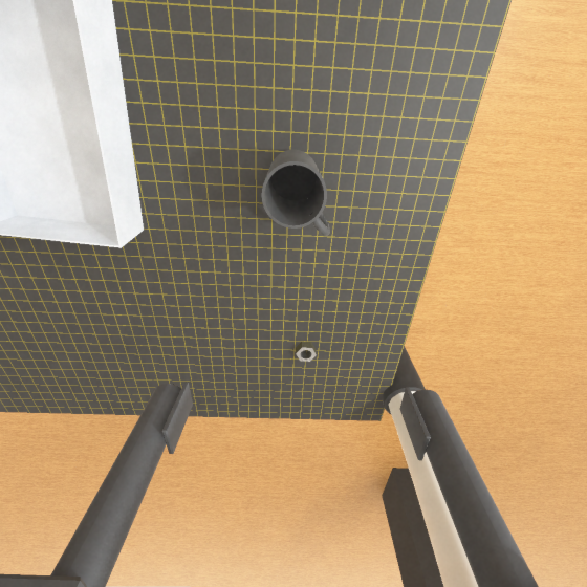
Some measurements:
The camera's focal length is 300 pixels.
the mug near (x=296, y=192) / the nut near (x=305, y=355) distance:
29.1 cm
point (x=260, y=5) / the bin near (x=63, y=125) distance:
26.7 cm
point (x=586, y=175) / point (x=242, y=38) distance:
143.2 cm
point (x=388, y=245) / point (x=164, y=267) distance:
34.5 cm
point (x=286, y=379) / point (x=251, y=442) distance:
163.6 cm
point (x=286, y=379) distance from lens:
59.4 cm
